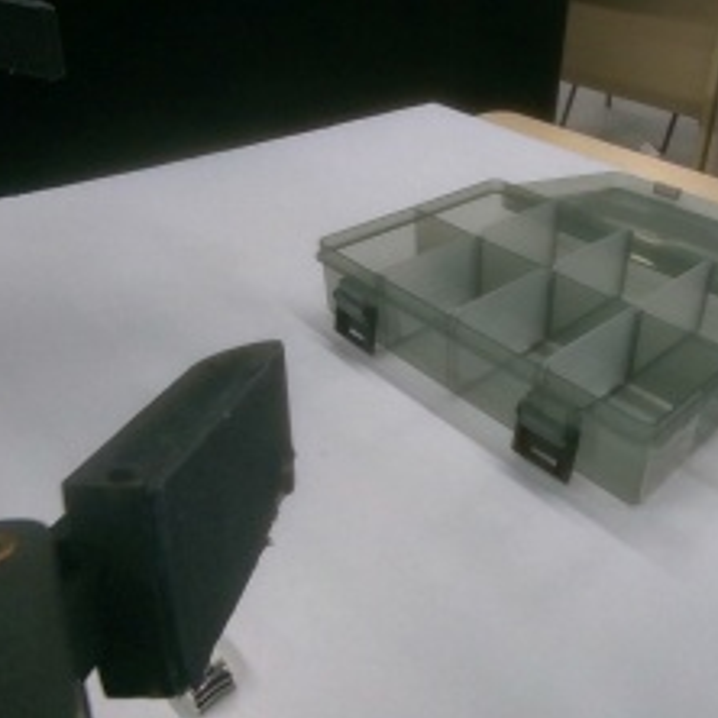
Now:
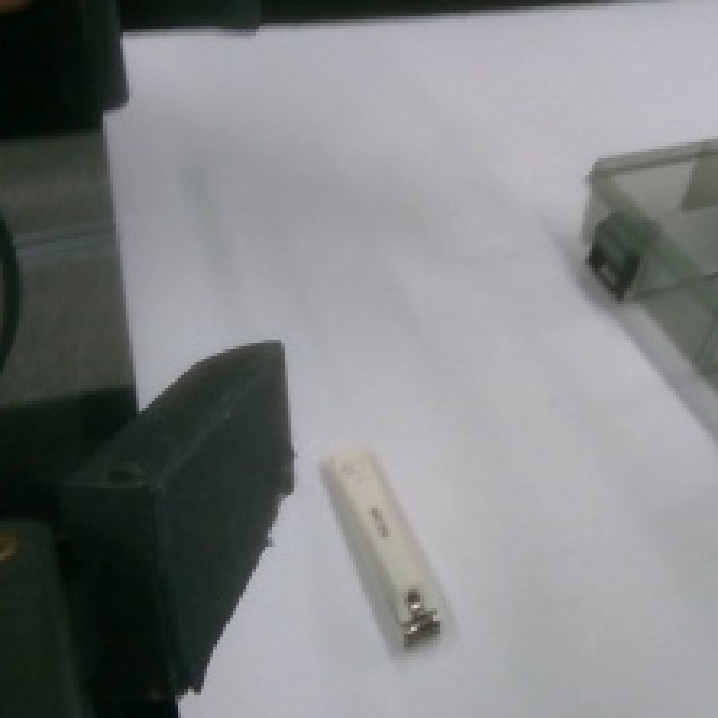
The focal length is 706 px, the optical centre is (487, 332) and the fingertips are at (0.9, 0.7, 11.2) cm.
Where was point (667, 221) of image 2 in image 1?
[390, 271]
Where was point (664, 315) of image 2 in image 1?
[415, 355]
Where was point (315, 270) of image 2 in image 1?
[59, 401]
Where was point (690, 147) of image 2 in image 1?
[404, 212]
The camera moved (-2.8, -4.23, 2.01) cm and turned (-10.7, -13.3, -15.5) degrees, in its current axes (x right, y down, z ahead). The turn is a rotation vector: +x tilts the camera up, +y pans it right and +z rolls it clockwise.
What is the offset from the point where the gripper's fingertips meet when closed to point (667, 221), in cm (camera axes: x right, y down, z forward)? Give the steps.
Match in image 1: (390, 271)
Lens distortion: small
Corrected for the turn = (390, 271) rotated by (10.7, 13.3, 15.5) degrees = (592, 133)
Parallax in y = 133 - 221 = -88 px
Pixels from centre = 133 - 332 = -199 px
Depth = (focal length × move down - pixels from centre × move ahead) / parallax = (706 × (-4.23) - (-199) × 2.01) / (-88) = (-2986.38 - (-399.99)) / (-88) = -2586.39 / (-88) = 29.4 cm
Right of the camera = (x - centre x) × depth / focal length = (667 - 487) × 29.4 / 706 = 7.5 cm
Down from the camera = (y - centre y) × depth / focal length = (221 - 332) × 29.4 / 706 = -4.6 cm
Offset = (right, down, depth) - fingertips = (7.5, -4.6, 29.4) - (0.9, 0.7, 11.2) = (6.6, -5.3, 18.2) cm
Would closing now pinch that exact spot? no
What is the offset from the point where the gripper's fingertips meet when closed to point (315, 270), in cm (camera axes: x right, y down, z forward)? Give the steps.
Match in image 1: (59, 401)
Lens distortion: small
Corrected for the turn = (59, 401) rotated by (10.7, 13.3, 15.5) degrees = (268, 184)
Parallax in y = 184 - 270 = -86 px
Pixels from centre = 184 - 332 = -148 px
Depth = (focal length × move down - pixels from centre × move ahead) / parallax = (706 × (-4.23) - (-148) × 2.01) / (-86) = (-2986.38 - (-297.48)) / (-86) = -2688.9 / (-86) = 31.3 cm
Right of the camera = (x - centre x) × depth / focal length = (315 - 487) × 31.3 / 706 = -7.6 cm
Down from the camera = (y - centre y) × depth / focal length = (270 - 332) × 31.3 / 706 = -2.7 cm
Offset = (right, down, depth) - fingertips = (-7.6, -2.7, 31.3) - (0.9, 0.7, 11.2) = (-8.5, -3.4, 20.1) cm
Would closing now pinch that exact spot? no
